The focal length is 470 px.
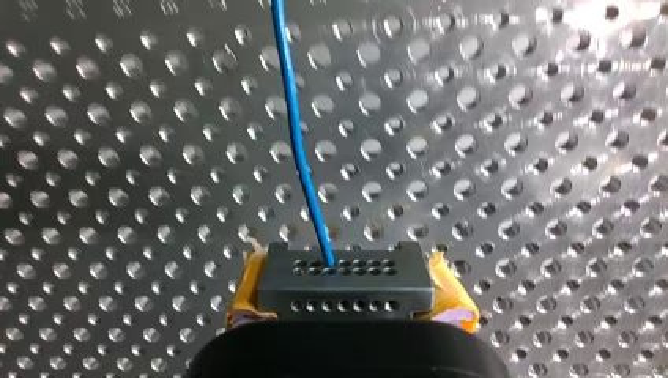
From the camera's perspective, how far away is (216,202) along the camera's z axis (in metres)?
0.22

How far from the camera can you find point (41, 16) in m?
0.20

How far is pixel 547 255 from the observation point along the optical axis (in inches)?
8.53

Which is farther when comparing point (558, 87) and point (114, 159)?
point (114, 159)

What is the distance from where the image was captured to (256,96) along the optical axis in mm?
201

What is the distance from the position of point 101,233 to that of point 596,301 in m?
0.24

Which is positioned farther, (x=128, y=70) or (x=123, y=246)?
(x=123, y=246)

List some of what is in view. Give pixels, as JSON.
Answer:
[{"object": "blue cable", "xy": [301, 158]}]

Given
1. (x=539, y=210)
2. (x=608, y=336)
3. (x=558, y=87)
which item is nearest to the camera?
(x=558, y=87)

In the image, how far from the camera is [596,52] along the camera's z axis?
183mm

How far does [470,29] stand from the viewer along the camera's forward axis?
0.604 ft

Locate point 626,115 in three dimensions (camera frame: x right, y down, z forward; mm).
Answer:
(116, -35, 191)

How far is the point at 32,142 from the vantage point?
0.22m

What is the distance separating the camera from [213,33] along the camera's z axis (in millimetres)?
193

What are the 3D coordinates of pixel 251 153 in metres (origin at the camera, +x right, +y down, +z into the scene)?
(-0.038, -0.022, 0.211)

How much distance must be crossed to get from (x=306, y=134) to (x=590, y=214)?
0.421ft

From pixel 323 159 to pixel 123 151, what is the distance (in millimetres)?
91

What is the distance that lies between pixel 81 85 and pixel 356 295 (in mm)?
168
